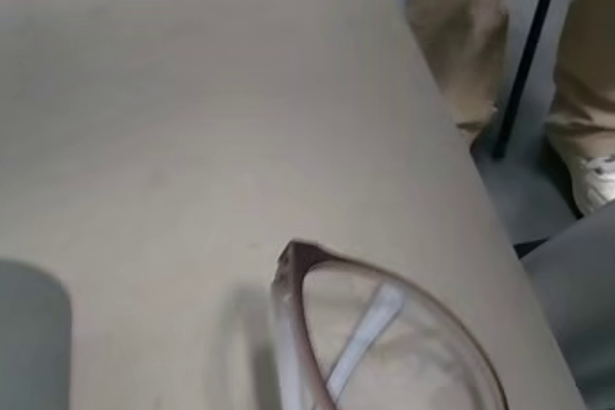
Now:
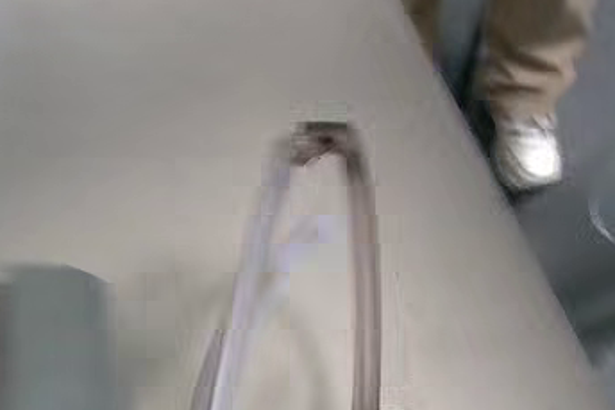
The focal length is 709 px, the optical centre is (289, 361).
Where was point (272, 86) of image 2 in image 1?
[263, 95]
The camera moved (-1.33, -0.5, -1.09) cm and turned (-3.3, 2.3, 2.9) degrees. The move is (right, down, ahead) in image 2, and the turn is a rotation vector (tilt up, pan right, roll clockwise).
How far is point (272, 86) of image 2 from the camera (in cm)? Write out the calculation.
Match in image 1: (263, 95)
Lens distortion: small
Corrected for the turn = (263, 95) rotated by (3.3, -2.3, -2.9) degrees = (219, 49)
Disparity in x = 219 - 272 = -53 px
Pixels from centre = 219 - 289 = -70 px
Depth = (focal length · move right - pixels from centre · move ahead) / disparity = (709 · (-1.33) - (-70) · (-1.09)) / (-53) = (-942.97 - 76.3) / (-53) = -1019.27 / (-53) = 19.2 cm
